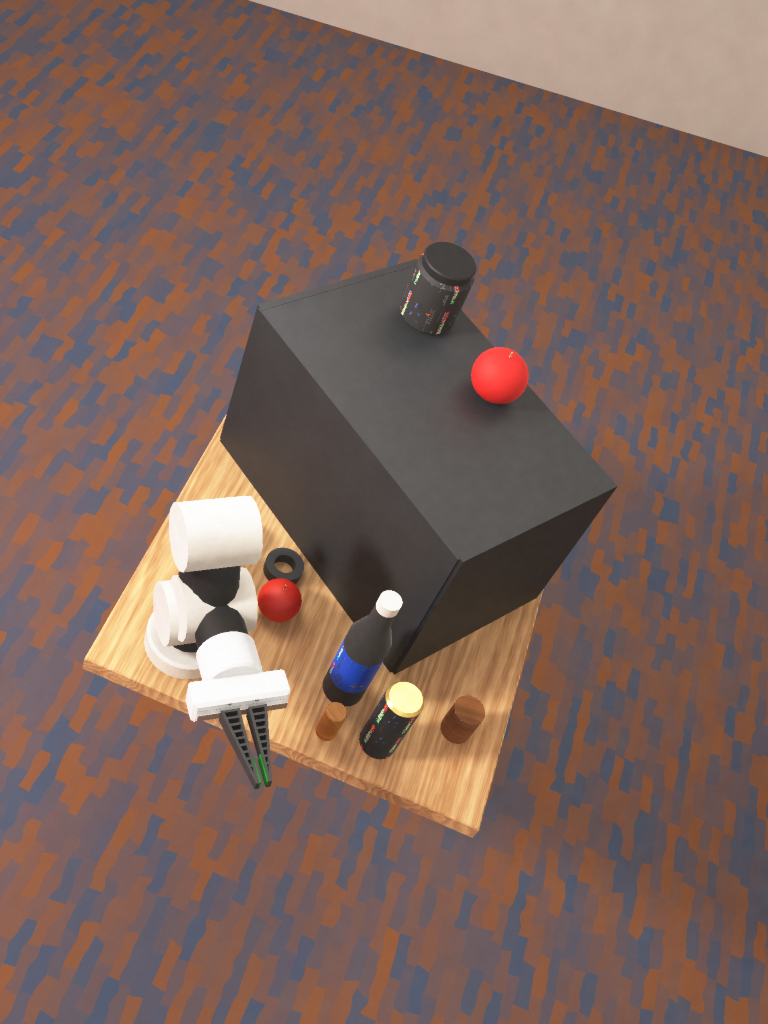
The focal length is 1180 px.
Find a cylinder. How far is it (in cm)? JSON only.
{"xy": [462, 719], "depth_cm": 160.7}
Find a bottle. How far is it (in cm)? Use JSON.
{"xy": [362, 652], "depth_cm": 152.6}
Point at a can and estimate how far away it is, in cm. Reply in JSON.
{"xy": [391, 719], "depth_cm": 151.3}
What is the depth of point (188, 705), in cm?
141.6
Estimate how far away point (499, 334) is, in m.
3.364
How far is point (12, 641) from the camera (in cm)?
236.2
